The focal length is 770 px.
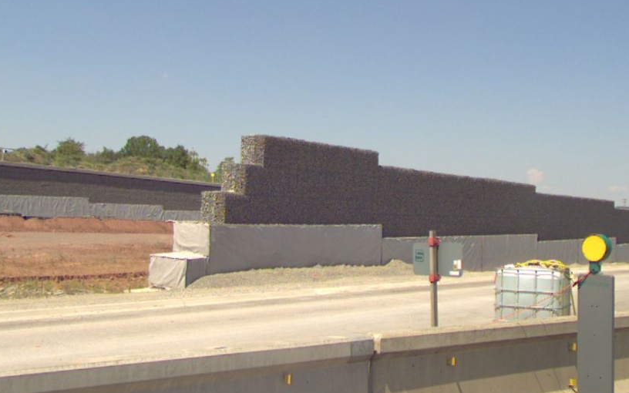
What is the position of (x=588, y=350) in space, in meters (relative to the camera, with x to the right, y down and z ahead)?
(2.05, 1.12, 5.85)

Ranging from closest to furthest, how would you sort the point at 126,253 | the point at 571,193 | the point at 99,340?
the point at 99,340 → the point at 126,253 → the point at 571,193

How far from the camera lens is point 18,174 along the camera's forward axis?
65.3 m

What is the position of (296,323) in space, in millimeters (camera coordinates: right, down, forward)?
(-326, 2135, 13299)

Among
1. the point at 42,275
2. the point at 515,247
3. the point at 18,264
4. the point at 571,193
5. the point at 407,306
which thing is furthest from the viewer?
the point at 571,193

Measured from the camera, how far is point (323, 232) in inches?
1142

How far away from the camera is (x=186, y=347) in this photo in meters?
10.2

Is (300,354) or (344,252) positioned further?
(344,252)

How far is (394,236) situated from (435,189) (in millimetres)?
4953

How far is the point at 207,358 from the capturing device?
9.39 metres

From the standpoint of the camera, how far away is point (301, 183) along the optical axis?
92.6ft

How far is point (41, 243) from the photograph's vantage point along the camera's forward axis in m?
39.9

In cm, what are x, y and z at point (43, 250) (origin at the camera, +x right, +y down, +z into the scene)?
(-1307, 249, 3605)

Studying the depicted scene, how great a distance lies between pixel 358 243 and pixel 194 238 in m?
9.04

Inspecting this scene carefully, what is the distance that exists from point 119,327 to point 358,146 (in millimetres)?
20489

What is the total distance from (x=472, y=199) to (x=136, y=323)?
101ft

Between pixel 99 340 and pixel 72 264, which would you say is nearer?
pixel 99 340

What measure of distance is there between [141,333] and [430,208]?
26953 mm

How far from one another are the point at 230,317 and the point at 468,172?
28609mm

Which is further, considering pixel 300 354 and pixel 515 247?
pixel 515 247

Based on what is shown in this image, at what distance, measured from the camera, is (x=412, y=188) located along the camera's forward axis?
35.5m

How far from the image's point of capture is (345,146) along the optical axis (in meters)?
30.7

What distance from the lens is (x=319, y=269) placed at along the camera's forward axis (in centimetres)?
2702
